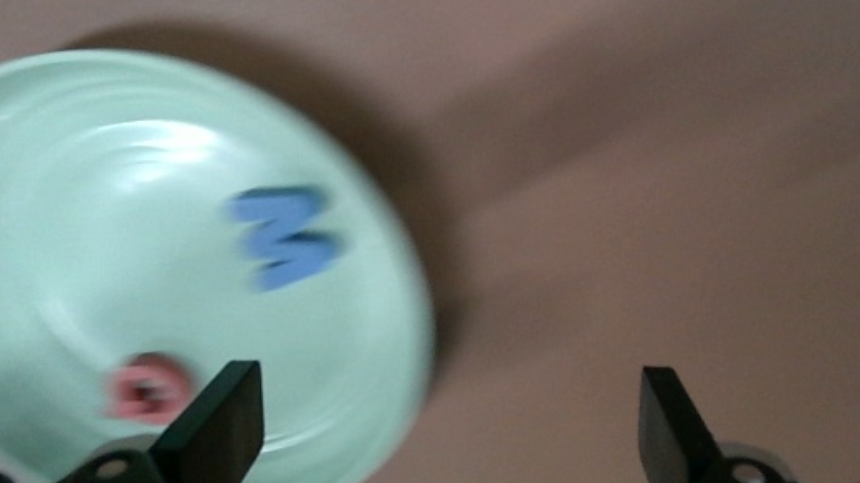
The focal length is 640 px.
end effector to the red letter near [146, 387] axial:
3.7 inches
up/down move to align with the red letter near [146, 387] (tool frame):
1.7 inches down
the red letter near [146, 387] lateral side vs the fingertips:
left
